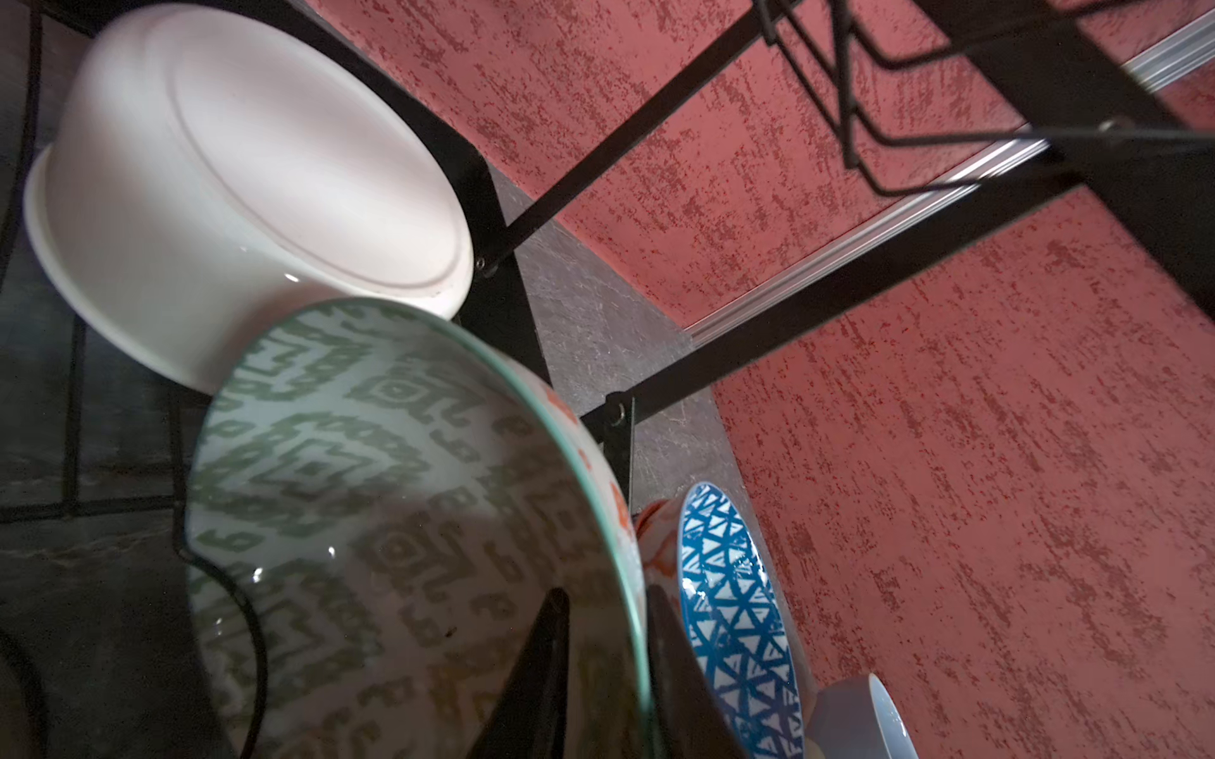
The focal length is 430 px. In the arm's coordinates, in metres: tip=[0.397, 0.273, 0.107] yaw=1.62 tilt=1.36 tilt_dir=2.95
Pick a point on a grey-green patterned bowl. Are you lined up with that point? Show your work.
Grey-green patterned bowl: at (402, 486)
Going straight down, the gripper lands at: (505, 641)
Offset right in the image: about -0.036 m
Offset up in the image: about 0.029 m
Image right, in the arm's axes = (cos(yaw), sin(yaw)) = (cos(1.62), sin(1.62)) = (-0.049, 0.999)
Image up, in the arm's axes = (-sin(yaw), cos(yaw)) = (-0.999, -0.049)
Move = offset right * image right + offset up * image up = -0.036 * (-0.049, 0.999) + 0.029 * (-0.999, -0.049) = (-0.027, -0.037) m
New position = tip + move = (0.397, 0.273) + (-0.027, -0.037) = (0.370, 0.236) m
Distance to move = sqrt((-0.027)^2 + (-0.037)^2) = 0.046 m
Lined up (within 0.02 m)? 0.046 >= 0.02, so no
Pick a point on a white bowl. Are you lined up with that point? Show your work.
White bowl: at (234, 191)
Going straight down, the gripper lands at: (505, 641)
Offset right in the image: about -0.099 m
Offset up in the image: about 0.066 m
Image right, in the arm's axes = (cos(yaw), sin(yaw)) = (cos(1.62), sin(1.62)) = (-0.049, 0.999)
Image up, in the arm's axes = (-sin(yaw), cos(yaw)) = (-0.999, -0.049)
Move = offset right * image right + offset up * image up = -0.099 * (-0.049, 0.999) + 0.066 * (-0.999, -0.049) = (-0.061, -0.102) m
New position = tip + move = (0.397, 0.273) + (-0.061, -0.102) = (0.336, 0.171) m
Distance to move = sqrt((-0.061)^2 + (-0.102)^2) = 0.119 m
Lined up (within 0.02 m)? 0.119 >= 0.02, so no
